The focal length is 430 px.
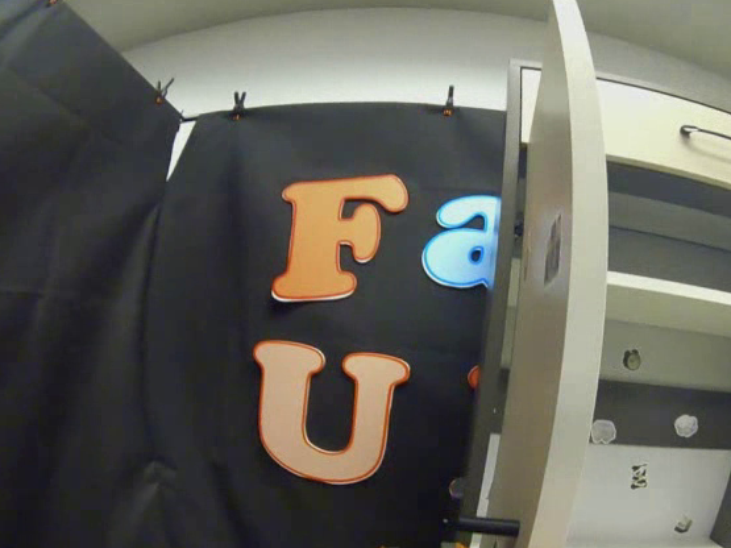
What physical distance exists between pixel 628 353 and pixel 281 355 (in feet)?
1.015

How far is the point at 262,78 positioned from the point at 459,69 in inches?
9.56

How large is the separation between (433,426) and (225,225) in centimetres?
31.5

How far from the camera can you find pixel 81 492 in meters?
0.293

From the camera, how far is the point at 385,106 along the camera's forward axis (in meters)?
0.453

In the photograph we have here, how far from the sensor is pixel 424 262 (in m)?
0.402

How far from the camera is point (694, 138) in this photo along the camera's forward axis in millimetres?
185

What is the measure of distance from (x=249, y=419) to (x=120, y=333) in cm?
17.1

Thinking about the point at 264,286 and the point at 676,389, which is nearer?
the point at 676,389

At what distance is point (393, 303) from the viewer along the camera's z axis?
39.6cm

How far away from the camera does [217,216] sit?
43.9cm

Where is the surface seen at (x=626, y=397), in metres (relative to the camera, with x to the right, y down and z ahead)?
(0.197, 0.098, 0.261)

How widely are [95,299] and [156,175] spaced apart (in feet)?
0.570

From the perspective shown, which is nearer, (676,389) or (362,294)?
(676,389)

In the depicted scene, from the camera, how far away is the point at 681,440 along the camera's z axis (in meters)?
0.239

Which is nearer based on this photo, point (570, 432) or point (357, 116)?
point (570, 432)

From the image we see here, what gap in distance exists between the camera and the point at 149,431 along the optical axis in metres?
0.378

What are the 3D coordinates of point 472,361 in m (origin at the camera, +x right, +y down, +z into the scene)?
(0.099, 0.091, 0.372)

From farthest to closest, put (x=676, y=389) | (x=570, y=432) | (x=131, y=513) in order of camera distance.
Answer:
1. (x=131, y=513)
2. (x=676, y=389)
3. (x=570, y=432)

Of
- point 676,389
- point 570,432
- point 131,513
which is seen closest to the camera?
point 570,432

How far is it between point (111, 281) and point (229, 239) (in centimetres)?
13.6

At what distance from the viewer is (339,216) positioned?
42.2 centimetres

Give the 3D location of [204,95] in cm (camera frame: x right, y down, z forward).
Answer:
(-21.8, -28.3, 49.6)
